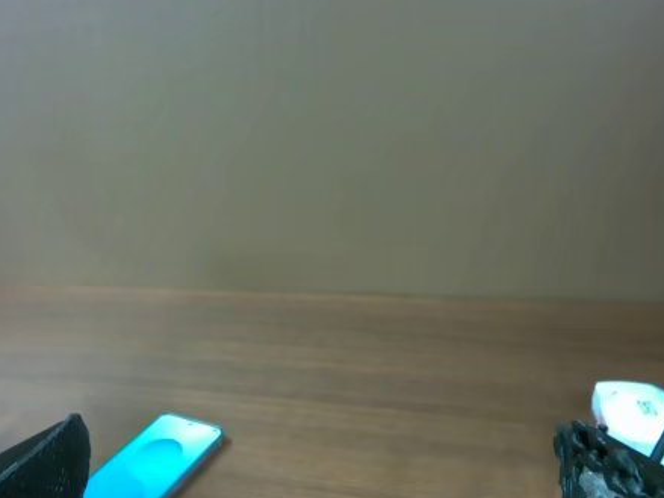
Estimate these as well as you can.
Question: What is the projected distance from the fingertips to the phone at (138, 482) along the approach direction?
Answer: approximately 7.3 in

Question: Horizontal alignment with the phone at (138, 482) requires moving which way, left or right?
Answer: left

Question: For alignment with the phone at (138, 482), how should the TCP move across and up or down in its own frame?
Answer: left: 5.5 in, then down: 8.6 in

